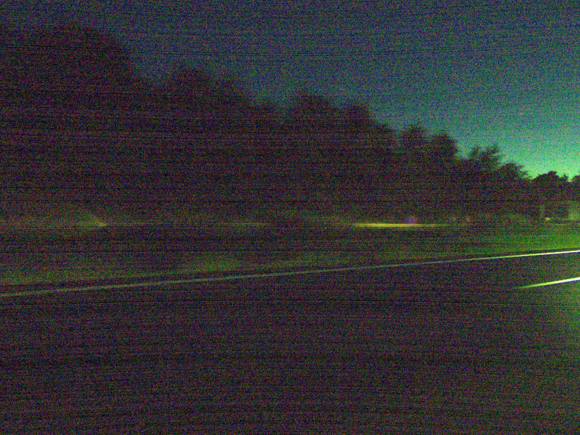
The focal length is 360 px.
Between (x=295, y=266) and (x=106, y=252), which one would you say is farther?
(x=295, y=266)

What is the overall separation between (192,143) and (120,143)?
7.81m

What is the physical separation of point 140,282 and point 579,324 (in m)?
7.97

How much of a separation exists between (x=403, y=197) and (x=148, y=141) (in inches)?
1332

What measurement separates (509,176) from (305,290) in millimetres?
75460

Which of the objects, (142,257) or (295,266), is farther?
(295,266)

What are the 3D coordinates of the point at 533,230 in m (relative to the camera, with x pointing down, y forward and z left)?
(0.81, 22.67, -15.28)

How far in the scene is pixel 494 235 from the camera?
19.0 m

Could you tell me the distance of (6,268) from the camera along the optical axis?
24.6 ft

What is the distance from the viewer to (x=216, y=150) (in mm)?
37312

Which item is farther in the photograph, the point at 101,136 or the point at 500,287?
the point at 101,136

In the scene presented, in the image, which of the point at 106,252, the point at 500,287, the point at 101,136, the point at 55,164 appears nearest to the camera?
the point at 500,287

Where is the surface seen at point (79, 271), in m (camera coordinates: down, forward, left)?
(1.19, 8.17, 4.87)

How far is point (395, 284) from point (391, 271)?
1890mm

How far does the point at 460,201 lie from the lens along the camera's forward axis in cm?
5725

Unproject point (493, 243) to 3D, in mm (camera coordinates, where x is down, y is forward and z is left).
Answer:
(1244, 17684, -9991)

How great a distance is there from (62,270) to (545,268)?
13.6 meters

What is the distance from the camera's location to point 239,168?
3569cm

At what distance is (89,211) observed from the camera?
92.6ft

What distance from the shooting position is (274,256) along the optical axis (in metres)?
11.2

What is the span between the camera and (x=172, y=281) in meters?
7.90

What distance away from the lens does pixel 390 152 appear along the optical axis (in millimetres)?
50584

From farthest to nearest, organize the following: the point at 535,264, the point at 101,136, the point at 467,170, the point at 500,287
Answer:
the point at 467,170 > the point at 101,136 > the point at 535,264 > the point at 500,287
